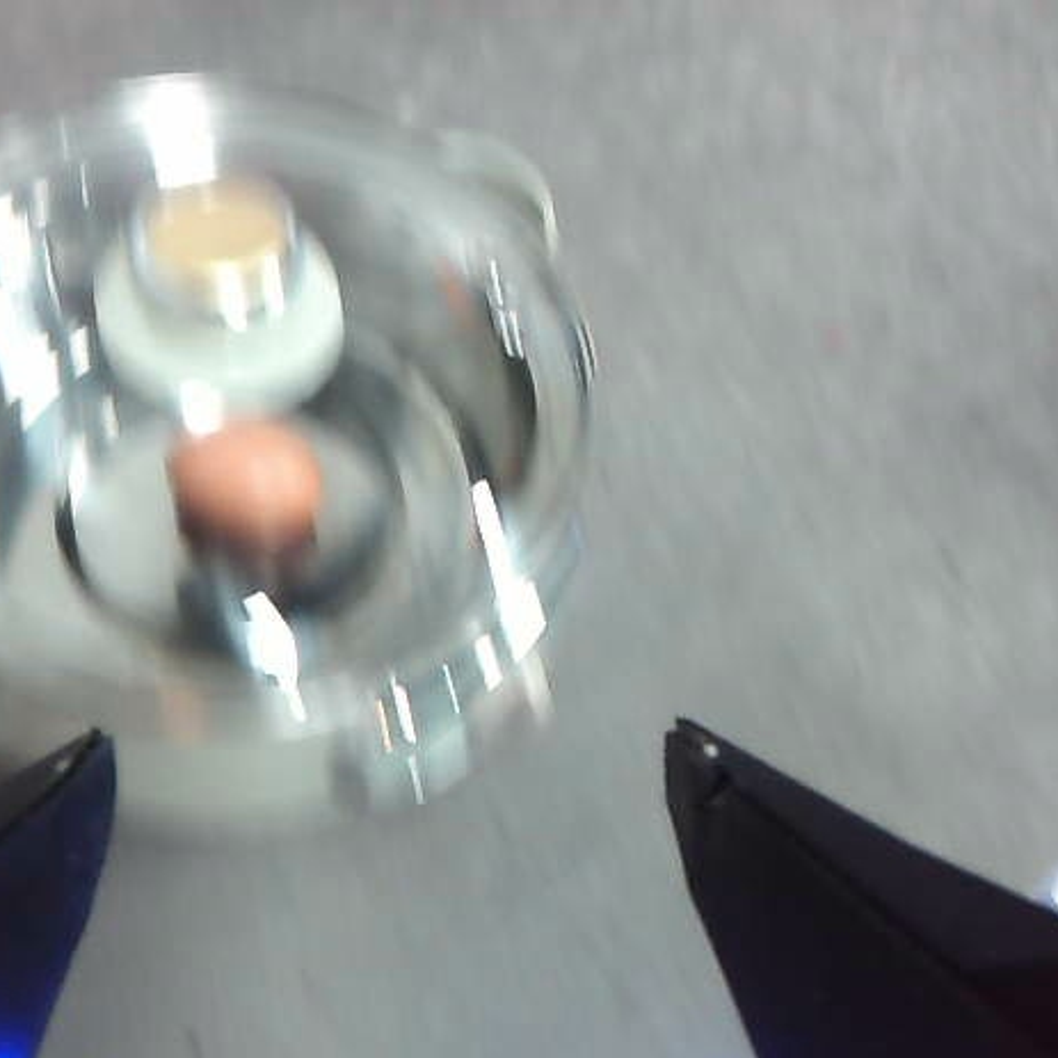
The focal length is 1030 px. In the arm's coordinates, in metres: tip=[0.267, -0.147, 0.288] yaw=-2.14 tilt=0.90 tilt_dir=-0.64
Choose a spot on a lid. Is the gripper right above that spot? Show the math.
Lid: at (204, 371)
Going straight down, the gripper lands at: (326, 1026)
Offset right in the picture ≈ -0.044 m
Offset up in the picture ≈ 0.146 m
Picture right, in the arm's axes = (cos(yaw), sin(yaw)) = (cos(-2.14), sin(-2.14)) = (-0.539, -0.842)
Picture up, in the arm's axes = (-sin(yaw), cos(yaw)) = (0.842, -0.539)
Move = offset right × picture right + offset up × picture up = -0.044 × (-0.539, -0.842) + 0.146 × (0.842, -0.539) = (0.147, -0.042) m
Goal = tip + move = (0.267, -0.147) + (0.147, -0.042) = (0.414, -0.189) m
Length of the move = √(0.147² + (-0.042)²) = 0.153 m
Lined up (within 0.02 m)? 0.153 ≥ 0.02, so no
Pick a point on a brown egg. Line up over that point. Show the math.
Brown egg: at (245, 481)
Going straight down, the gripper lands at: (326, 1026)
Offset right in the picture ≈ -0.038 m
Offset up in the picture ≈ 0.179 m
Picture right, in the arm's axes = (cos(yaw), sin(yaw)) = (cos(-2.14), sin(-2.14)) = (-0.539, -0.842)
Picture up, in the arm's axes = (-sin(yaw), cos(yaw)) = (0.842, -0.539)
Move = offset right × picture right + offset up × picture up = -0.038 × (-0.539, -0.842) + 0.179 × (0.842, -0.539) = (0.171, -0.064) m
Goal = tip + move = (0.267, -0.147) + (0.171, -0.064) = (0.438, -0.211) m
Length of the move = √(0.171² + (-0.064)²) = 0.183 m
Already lined up (within 0.02 m)? 0.183 ≥ 0.02, so no
